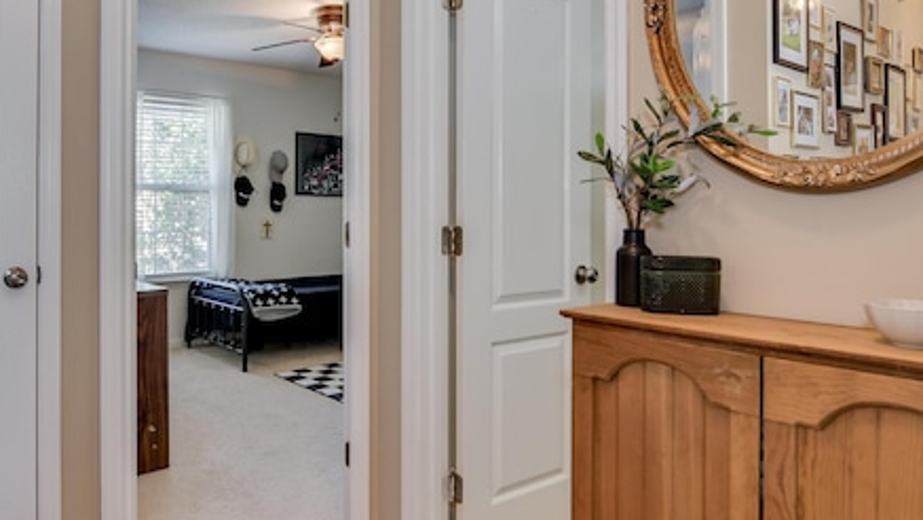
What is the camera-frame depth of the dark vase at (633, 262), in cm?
129.5
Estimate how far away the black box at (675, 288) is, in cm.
117.8
